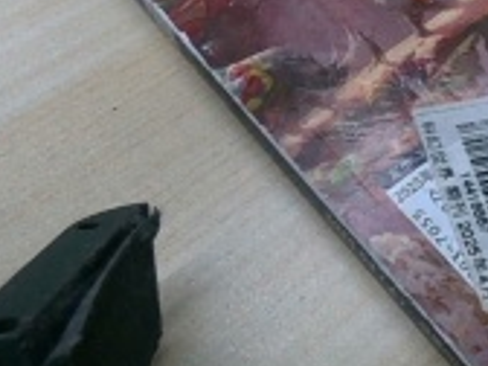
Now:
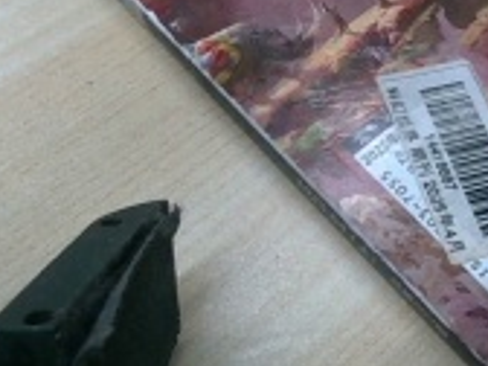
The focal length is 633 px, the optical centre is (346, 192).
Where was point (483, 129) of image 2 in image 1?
out of view
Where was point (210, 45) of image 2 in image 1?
[242, 70]
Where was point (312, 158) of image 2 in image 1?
[342, 192]
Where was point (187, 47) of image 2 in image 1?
[218, 72]
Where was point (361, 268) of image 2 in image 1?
[390, 312]
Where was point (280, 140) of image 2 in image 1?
[310, 173]
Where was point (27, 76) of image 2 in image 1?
[56, 96]
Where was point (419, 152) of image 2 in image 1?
[454, 191]
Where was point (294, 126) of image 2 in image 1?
[325, 158]
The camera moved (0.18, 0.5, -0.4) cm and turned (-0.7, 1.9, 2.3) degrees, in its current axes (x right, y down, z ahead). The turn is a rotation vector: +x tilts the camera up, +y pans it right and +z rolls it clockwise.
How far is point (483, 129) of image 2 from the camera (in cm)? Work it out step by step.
In image 1: out of view, so can't triangulate
Depth by eye: about 11.8 cm
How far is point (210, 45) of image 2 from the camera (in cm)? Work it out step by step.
In image 1: (242, 70)
Lens distortion: small
Corrected for the turn = (242, 70) rotated by (0.7, -1.9, -2.3) degrees = (215, 66)
Parallax in y = 66 - 45 = 21 px
Pixels from centre = 66 - 192 = -126 px
Depth = (focal length * move down - pixels from centre * move ahead) / parallax = (633 * 0.5 - (-126) * (-0.4)) / 21 = (316.5 - 50.4) / 21 = 266.1 / 21 = 12.7 cm
